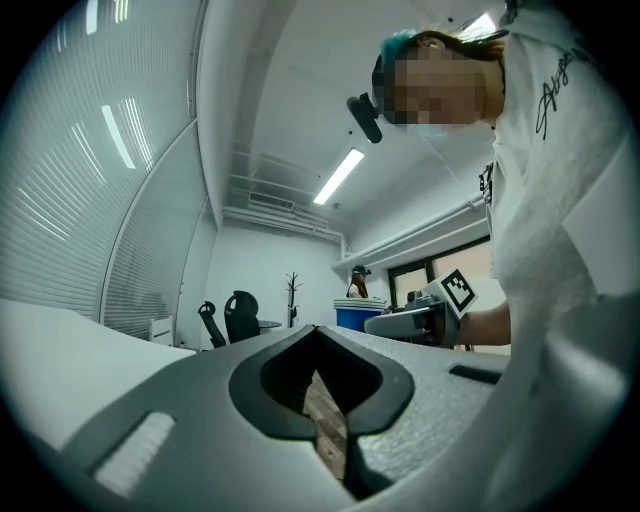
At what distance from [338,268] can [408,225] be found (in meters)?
1.98

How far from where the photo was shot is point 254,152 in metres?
2.21

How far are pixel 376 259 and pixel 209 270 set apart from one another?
328.1 cm

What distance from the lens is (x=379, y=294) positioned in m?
3.07

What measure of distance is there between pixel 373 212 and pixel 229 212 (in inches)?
121.39

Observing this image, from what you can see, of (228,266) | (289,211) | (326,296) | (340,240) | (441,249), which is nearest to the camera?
(441,249)

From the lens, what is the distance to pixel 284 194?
3164mm

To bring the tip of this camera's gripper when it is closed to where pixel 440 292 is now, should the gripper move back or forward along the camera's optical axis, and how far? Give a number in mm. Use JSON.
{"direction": "forward", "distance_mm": 63}

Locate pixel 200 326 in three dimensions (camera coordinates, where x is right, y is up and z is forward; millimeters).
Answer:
(-1901, -1226, 1957)

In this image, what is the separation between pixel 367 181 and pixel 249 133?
7.407 feet

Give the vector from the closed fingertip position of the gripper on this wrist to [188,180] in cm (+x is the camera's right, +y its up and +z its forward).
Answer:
(-121.3, 71.5, 97.8)

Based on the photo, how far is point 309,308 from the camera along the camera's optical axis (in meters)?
3.12

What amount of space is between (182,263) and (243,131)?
2.09 meters

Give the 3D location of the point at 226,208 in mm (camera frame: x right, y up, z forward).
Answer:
(-1722, 809, 2569)

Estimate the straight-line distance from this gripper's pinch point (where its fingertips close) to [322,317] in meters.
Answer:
3.38

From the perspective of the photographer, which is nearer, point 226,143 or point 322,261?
point 226,143

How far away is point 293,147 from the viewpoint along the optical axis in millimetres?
2167

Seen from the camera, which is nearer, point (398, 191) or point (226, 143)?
point (226, 143)

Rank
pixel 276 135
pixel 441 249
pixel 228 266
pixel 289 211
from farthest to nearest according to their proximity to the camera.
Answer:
pixel 289 211
pixel 228 266
pixel 441 249
pixel 276 135

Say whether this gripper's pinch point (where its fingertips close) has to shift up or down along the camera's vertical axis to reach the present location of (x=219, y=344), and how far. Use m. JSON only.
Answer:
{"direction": "down", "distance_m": 0.858}

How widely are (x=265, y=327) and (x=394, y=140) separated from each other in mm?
3513

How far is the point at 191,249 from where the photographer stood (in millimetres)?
1491

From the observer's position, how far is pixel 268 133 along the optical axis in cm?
189.5

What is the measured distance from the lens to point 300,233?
369.7 centimetres

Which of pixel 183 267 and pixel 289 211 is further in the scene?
pixel 289 211

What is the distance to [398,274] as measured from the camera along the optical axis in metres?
2.94

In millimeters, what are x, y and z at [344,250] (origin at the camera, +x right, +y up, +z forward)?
(641, 18, 3593)
